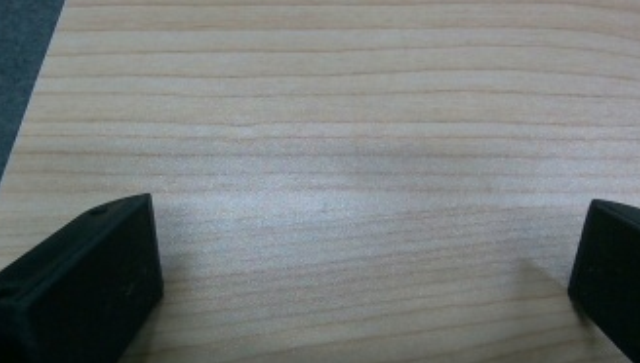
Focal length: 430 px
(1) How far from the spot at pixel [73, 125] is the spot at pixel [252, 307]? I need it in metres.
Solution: about 0.075 metres
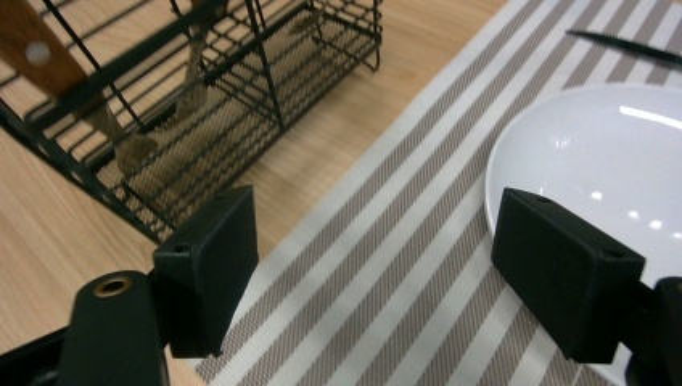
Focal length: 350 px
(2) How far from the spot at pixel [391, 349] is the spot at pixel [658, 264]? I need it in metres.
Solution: about 0.152 metres
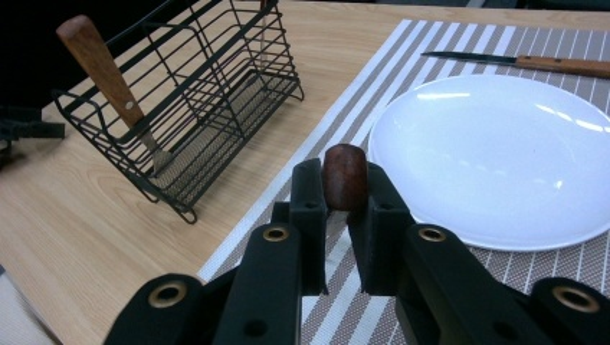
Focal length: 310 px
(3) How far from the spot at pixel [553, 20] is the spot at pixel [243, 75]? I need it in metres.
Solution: about 0.404 metres
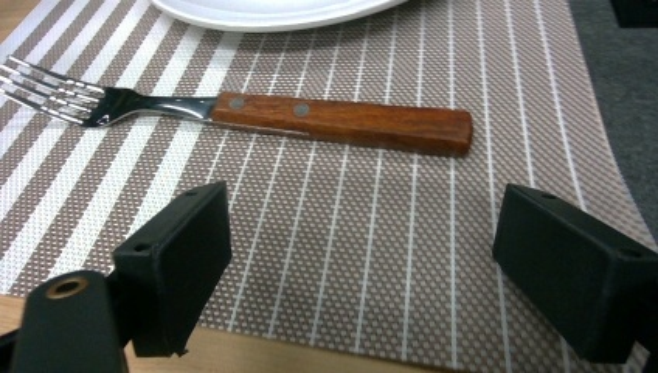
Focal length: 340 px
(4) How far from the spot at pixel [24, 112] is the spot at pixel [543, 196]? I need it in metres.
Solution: about 0.220 metres
